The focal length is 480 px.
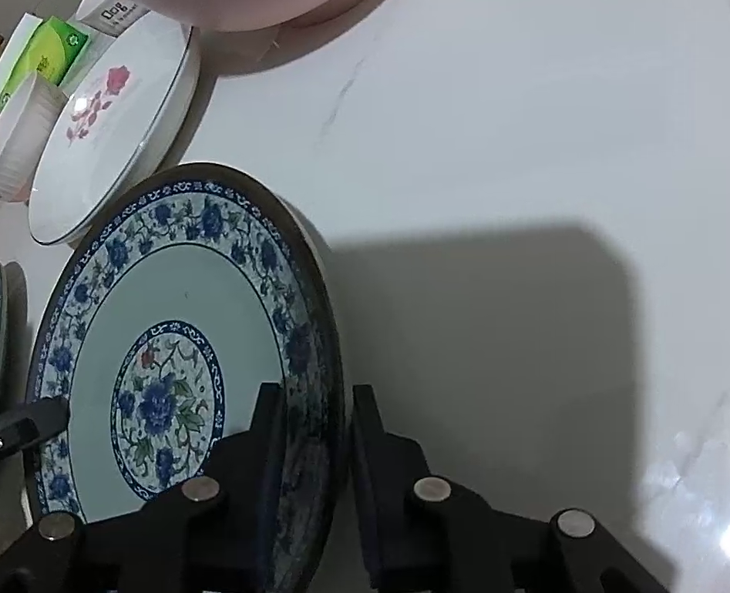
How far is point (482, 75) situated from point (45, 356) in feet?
0.770

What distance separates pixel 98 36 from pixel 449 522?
1.843ft

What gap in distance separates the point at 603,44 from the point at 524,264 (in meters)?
0.080

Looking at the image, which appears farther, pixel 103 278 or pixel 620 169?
pixel 103 278

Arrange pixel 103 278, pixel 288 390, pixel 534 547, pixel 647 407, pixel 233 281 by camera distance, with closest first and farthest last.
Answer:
1. pixel 534 547
2. pixel 647 407
3. pixel 288 390
4. pixel 233 281
5. pixel 103 278

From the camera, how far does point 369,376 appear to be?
13.6 centimetres

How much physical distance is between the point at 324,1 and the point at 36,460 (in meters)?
0.251

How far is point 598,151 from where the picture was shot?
0.118 metres

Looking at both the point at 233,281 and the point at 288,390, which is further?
the point at 233,281

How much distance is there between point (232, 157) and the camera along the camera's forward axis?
0.198 meters

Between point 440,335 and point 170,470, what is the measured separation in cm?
10.9

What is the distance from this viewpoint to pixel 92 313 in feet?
0.637

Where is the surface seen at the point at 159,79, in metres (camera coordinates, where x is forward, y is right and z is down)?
(0.265, -0.132, -0.142)

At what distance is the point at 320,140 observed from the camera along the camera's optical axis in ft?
0.569

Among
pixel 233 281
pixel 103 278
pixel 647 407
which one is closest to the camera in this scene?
pixel 647 407

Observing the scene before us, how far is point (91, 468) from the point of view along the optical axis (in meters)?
0.174

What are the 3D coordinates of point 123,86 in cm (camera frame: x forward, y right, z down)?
(28.1, -16.9, -14.9)

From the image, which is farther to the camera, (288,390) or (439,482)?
(288,390)

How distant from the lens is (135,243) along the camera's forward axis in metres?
0.187

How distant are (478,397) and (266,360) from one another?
0.065 metres

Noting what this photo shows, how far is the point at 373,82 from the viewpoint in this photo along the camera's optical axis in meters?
0.168

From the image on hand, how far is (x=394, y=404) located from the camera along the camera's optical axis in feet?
0.425

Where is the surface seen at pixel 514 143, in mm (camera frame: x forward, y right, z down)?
(132, 46, -45)
